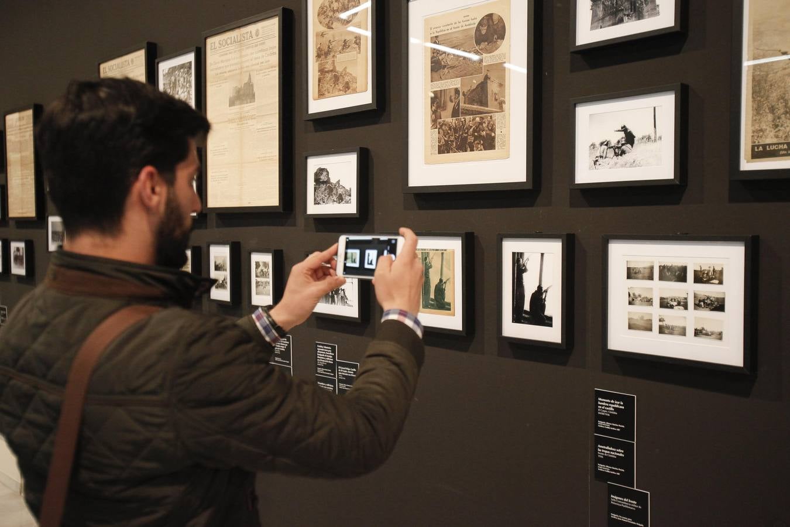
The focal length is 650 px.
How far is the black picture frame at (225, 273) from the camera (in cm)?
286.9
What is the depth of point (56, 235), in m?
3.932
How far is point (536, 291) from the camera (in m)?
1.912
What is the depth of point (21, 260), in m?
4.199
